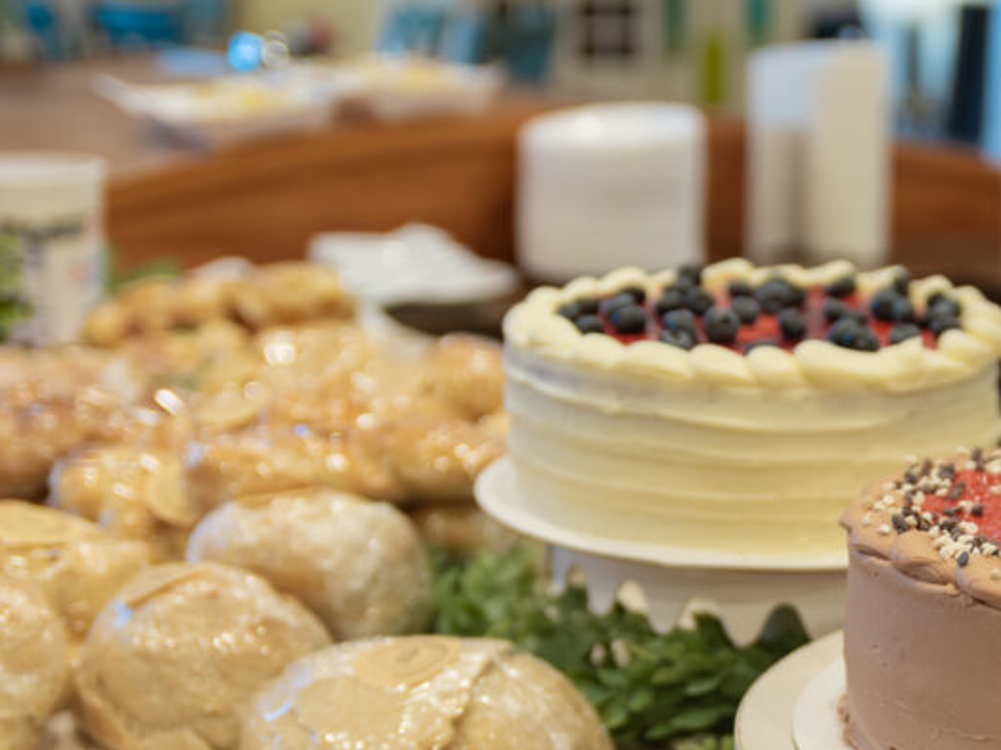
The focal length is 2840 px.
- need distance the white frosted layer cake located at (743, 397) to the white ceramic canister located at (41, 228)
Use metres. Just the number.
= 0.75
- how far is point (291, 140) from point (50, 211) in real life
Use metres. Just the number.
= 0.66
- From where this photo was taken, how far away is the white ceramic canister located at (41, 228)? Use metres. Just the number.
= 1.87
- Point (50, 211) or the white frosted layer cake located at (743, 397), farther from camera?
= point (50, 211)
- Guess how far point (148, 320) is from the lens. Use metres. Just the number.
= 1.90
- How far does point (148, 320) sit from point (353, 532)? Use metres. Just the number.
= 0.58
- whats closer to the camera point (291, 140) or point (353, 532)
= point (353, 532)
